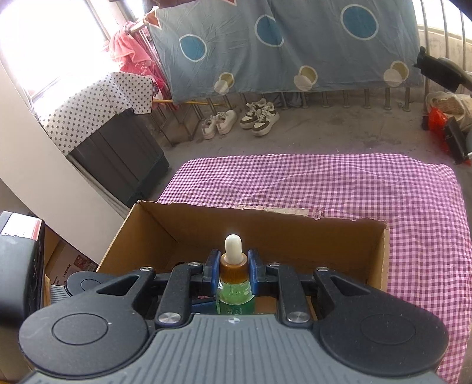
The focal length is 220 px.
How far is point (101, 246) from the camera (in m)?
0.897
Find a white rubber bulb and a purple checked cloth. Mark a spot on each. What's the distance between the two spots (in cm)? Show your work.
White rubber bulb: pixel (233, 246), depth ≈ 12.4 cm
Purple checked cloth: pixel (353, 189), depth ≈ 29.0 cm
Offset in the image plane ≈ 18.0 cm
Depth offset = 29.0 - 12.4 = 16.6 cm
Straight-line distance = √(offset in the image plane² + depth offset²) = √(18.0² + 16.6²) = 24.5 cm
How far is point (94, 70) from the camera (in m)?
1.215
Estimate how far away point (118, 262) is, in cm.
25.2
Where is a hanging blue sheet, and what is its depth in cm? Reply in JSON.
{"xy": [280, 44], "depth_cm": 98.4}
